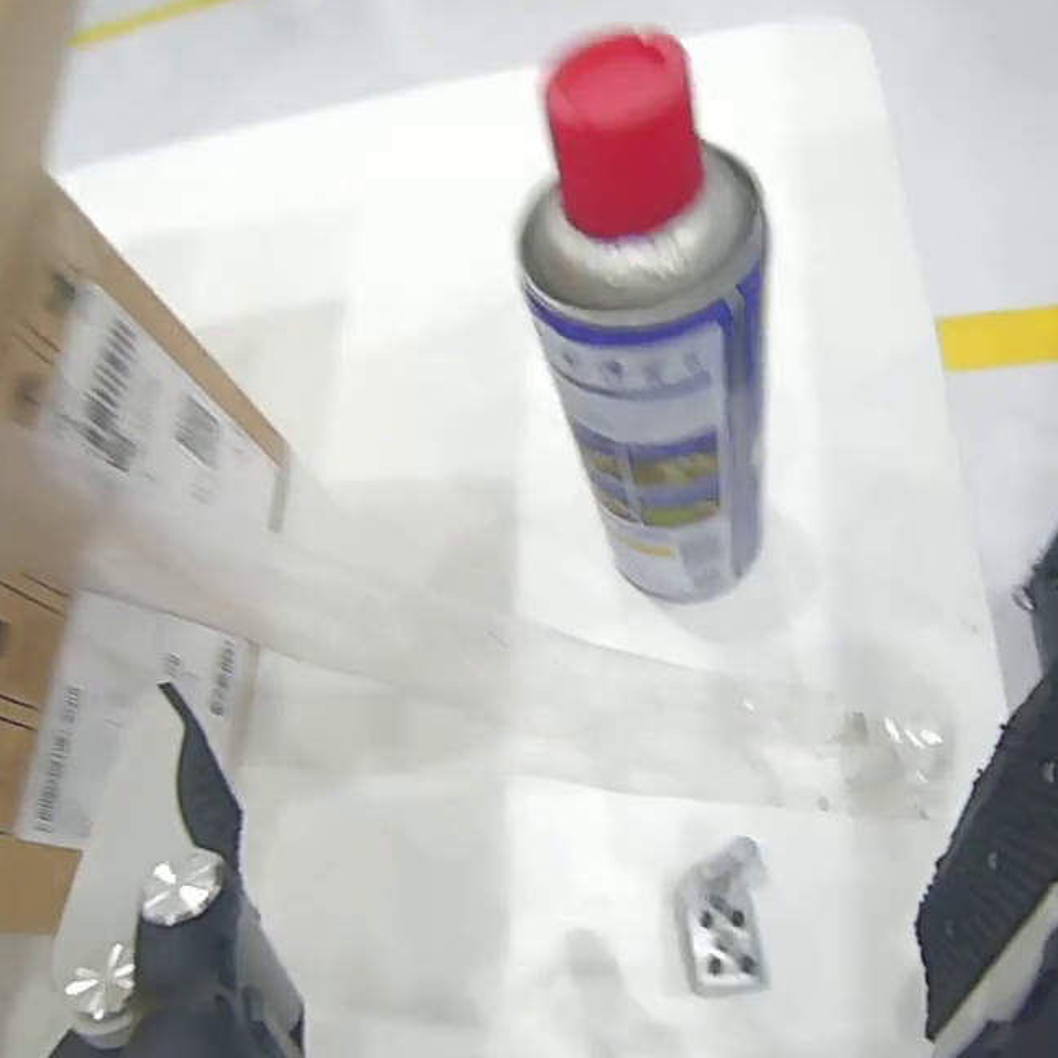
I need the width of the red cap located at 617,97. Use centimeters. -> 2.9 cm
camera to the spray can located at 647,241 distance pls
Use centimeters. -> 17.3 cm
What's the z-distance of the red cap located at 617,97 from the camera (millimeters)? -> 154 mm
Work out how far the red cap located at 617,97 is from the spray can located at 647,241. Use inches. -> 1.1 in
